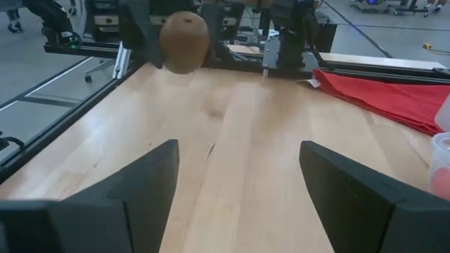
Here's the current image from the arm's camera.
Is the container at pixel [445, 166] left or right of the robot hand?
Right.

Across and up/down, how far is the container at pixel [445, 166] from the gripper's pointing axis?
Right 22.6 cm; down 8.3 cm.

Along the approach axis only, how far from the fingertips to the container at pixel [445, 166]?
12.2 cm.

